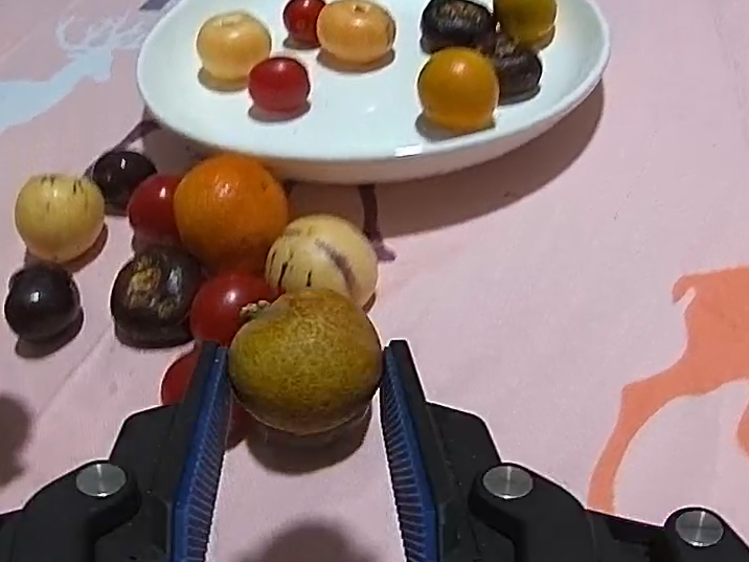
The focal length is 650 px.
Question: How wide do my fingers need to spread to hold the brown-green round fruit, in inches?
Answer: ~1.2 inches

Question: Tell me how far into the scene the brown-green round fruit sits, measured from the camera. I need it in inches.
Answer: ~4.4 inches

